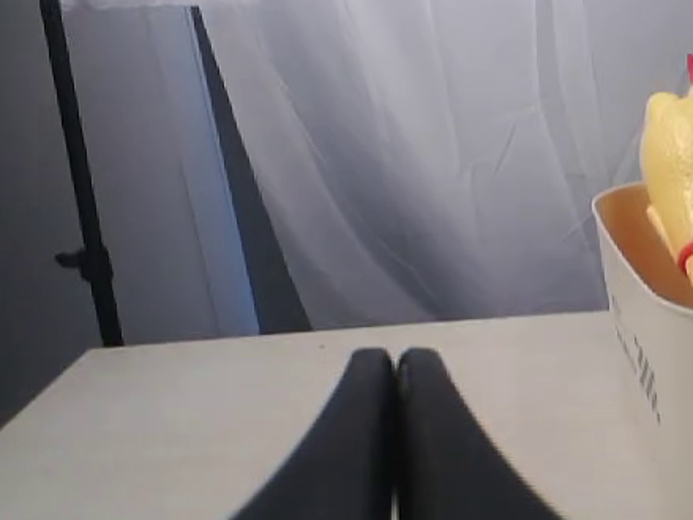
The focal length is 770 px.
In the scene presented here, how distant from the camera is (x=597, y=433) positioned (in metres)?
0.522

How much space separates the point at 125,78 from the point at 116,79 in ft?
0.040

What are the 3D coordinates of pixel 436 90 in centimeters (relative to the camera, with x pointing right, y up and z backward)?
(9.6, 18.0, -81.2)

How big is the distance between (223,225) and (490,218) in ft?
1.346

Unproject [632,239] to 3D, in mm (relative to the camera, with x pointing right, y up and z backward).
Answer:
(198, 14, -532)

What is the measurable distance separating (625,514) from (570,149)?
43.9 centimetres

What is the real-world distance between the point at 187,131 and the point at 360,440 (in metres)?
1.009

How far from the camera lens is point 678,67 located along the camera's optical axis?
734mm

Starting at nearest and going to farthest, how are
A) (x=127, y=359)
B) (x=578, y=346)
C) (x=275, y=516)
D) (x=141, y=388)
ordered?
(x=275, y=516) → (x=578, y=346) → (x=141, y=388) → (x=127, y=359)

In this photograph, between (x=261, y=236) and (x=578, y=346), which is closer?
(x=578, y=346)

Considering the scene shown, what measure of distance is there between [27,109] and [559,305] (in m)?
0.742

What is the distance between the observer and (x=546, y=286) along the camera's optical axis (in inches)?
34.41

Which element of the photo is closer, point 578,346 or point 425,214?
point 578,346

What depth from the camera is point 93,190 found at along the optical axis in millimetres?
847

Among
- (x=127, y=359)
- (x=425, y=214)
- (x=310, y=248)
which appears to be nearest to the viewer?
(x=127, y=359)

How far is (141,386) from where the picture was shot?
0.702 meters

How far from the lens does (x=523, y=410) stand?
0.563 meters

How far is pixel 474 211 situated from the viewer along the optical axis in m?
0.861

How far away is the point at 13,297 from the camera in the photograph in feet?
3.987

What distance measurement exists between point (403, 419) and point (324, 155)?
0.848 metres

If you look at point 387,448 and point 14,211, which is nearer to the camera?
point 387,448

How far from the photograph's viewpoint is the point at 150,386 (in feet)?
2.294

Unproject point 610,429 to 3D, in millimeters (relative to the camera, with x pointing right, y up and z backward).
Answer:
(177, -112, -525)
